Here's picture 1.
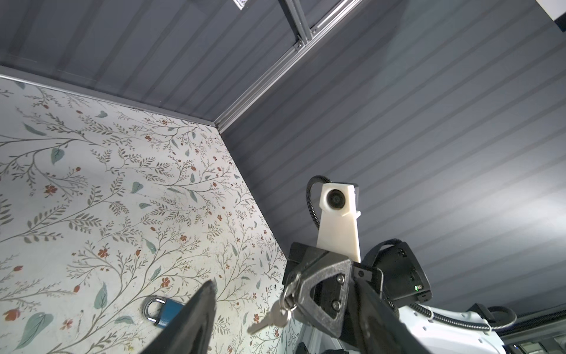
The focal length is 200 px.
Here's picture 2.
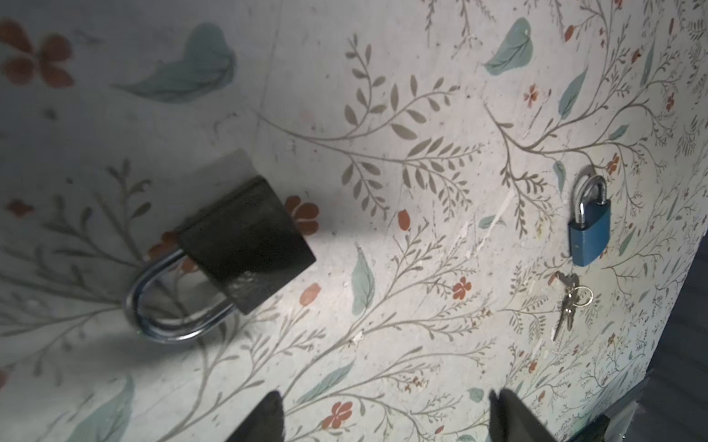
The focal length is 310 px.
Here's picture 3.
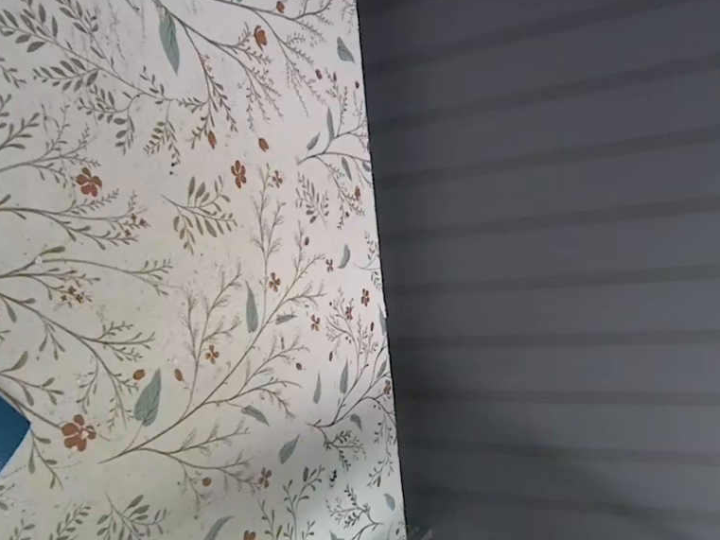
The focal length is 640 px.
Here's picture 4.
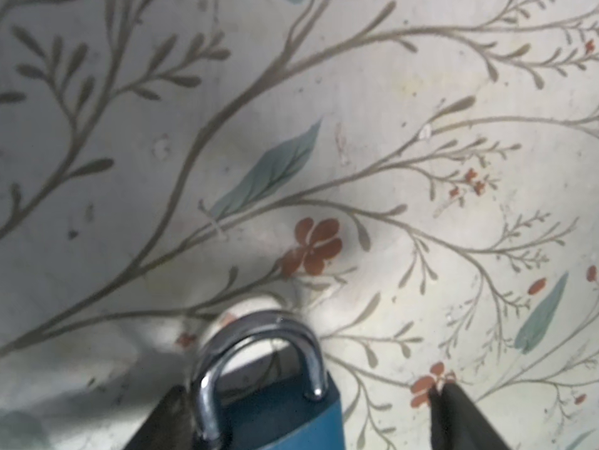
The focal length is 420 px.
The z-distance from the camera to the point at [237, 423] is 0.107 m.
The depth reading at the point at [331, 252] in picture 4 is 0.107 m.
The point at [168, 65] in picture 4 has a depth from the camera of 0.073 m.
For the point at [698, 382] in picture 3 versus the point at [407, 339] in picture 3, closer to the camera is the point at [698, 382] in picture 3.
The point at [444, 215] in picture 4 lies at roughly 0.117 m from the camera.
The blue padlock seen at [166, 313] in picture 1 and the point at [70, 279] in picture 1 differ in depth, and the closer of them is the point at [70, 279] in picture 1.
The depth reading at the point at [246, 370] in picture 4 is 0.111 m.
